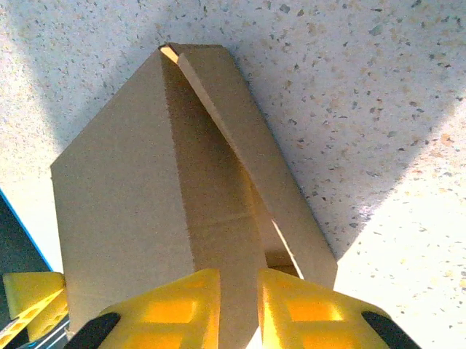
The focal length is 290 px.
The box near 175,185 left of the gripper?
Yes
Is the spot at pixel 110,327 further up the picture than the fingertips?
No
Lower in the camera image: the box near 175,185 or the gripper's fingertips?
The gripper's fingertips
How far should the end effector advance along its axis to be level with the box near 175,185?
About 38 mm
